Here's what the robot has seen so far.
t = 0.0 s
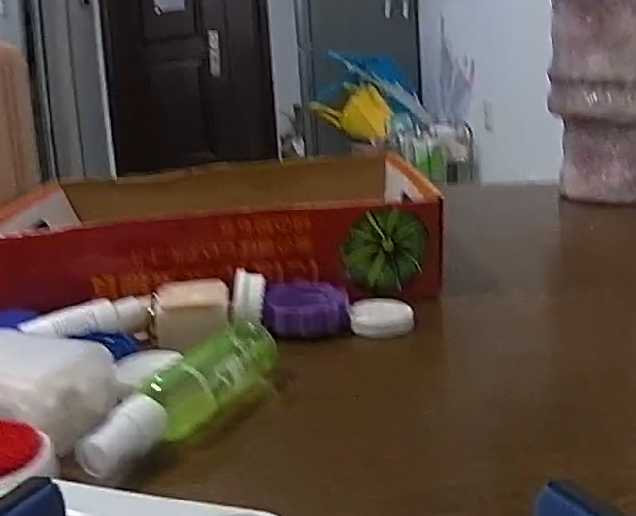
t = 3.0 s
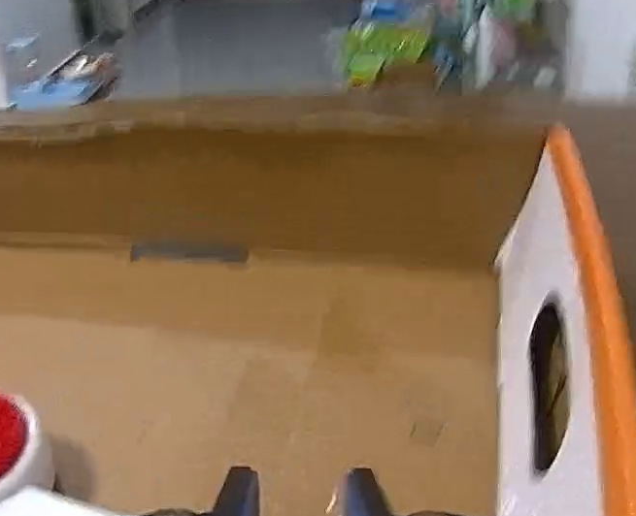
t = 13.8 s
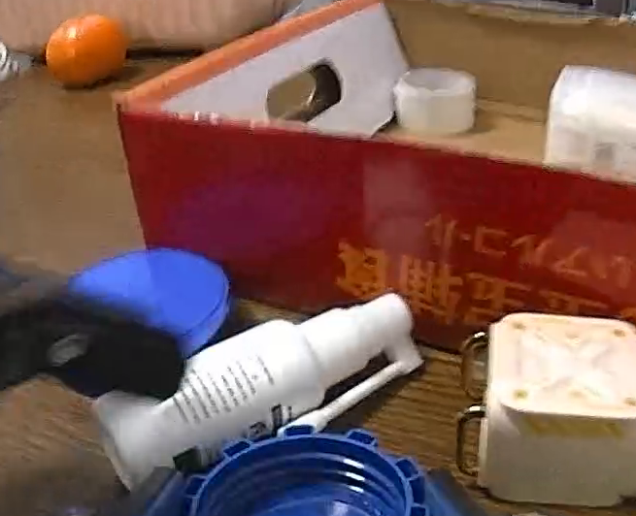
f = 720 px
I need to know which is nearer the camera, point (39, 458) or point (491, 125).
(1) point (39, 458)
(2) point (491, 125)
1
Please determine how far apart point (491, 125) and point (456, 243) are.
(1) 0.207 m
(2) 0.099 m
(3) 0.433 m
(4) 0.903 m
1
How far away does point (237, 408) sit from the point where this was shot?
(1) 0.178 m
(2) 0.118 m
1
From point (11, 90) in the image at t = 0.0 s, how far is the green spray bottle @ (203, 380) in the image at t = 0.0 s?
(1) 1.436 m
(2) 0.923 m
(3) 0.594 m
3
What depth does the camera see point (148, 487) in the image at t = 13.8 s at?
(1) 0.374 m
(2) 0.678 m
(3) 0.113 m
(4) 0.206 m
3
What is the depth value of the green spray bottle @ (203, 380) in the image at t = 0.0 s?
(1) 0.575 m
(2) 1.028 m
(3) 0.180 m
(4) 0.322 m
4
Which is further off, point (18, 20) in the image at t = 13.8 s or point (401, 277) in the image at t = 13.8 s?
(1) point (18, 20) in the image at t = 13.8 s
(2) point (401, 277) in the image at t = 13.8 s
1
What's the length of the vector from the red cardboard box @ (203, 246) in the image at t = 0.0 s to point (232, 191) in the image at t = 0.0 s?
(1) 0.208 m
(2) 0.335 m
1
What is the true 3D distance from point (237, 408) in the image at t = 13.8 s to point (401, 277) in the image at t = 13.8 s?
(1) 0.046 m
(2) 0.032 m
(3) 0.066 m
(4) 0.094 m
3
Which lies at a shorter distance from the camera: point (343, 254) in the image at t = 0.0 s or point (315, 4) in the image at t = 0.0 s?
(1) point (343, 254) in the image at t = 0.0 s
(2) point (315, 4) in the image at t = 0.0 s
1
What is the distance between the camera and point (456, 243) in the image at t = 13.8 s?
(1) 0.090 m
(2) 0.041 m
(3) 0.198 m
3
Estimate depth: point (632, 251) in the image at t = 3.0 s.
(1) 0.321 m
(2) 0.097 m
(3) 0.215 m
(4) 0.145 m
1
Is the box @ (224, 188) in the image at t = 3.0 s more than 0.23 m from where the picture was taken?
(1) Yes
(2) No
1
